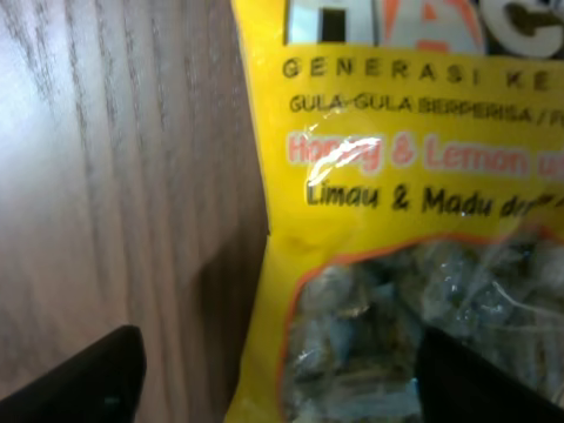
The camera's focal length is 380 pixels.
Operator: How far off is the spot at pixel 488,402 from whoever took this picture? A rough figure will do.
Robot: 65 mm.
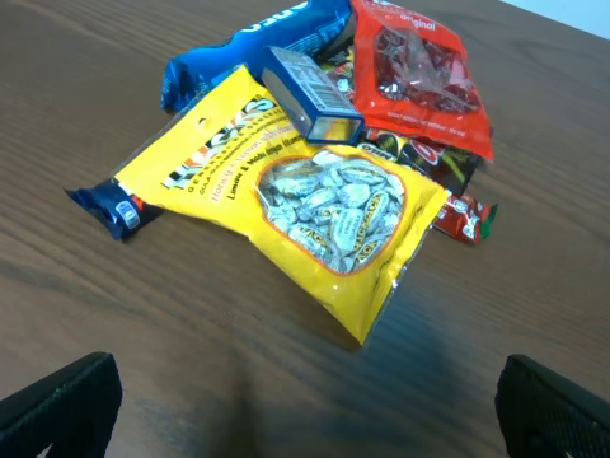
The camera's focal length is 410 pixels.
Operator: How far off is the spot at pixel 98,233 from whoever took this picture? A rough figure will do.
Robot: 227 mm.
